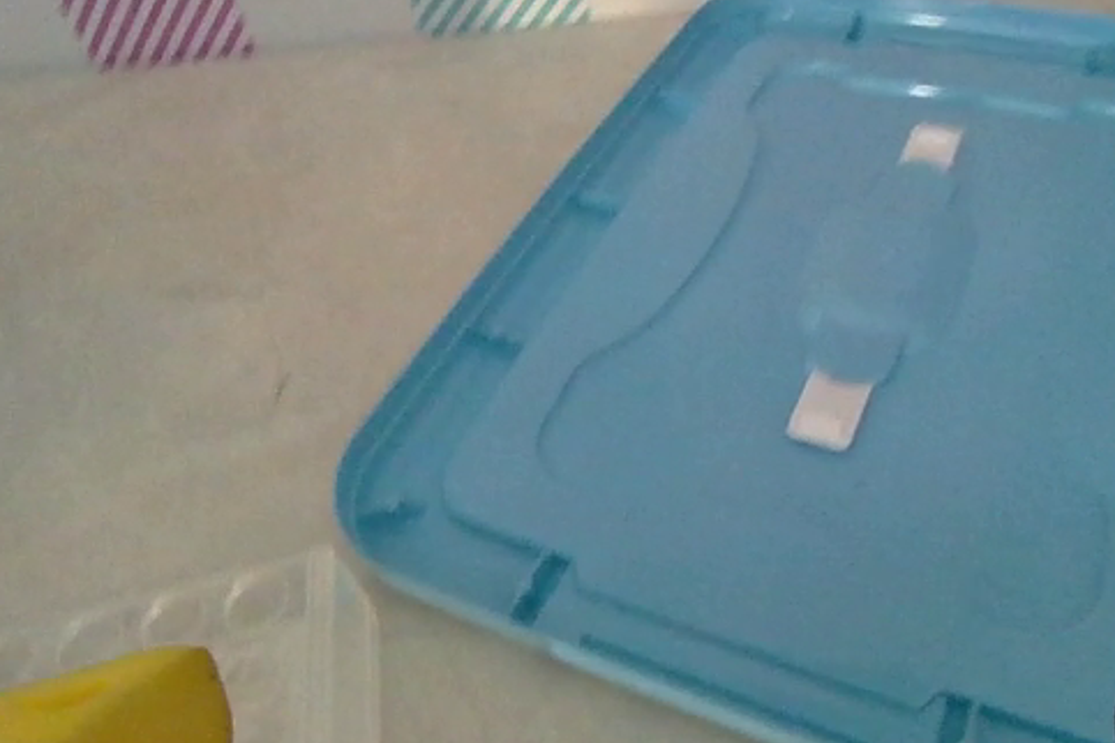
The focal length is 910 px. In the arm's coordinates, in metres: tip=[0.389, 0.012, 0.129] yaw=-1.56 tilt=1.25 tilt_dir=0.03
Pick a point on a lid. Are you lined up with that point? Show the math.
Lid: pixel (878, 391)
Where the gripper would land if it went straight down: below the image
Error right in the image ≈ 0.057 m
Error up in the image ≈ 0.141 m
Image right, in the arm's axes = (cos(yaw), sin(yaw)) = (cos(-1.56), sin(-1.56)) = (0.011, -1.000)
Image up, in the arm's axes = (-sin(yaw), cos(yaw)) = (1.000, 0.011)
Move = error right · image right + error up · image up = 0.057 · (0.011, -1.000) + 0.141 · (1.000, 0.011) = (0.142, -0.055) m
Target = tip + move = (0.389, 0.012) + (0.142, -0.055) = (0.531, -0.043) m
Distance to move = √(0.142² + (-0.055)²) = 0.152 m
Lined up (within 0.02 m)? 0.152 ≥ 0.02, so no
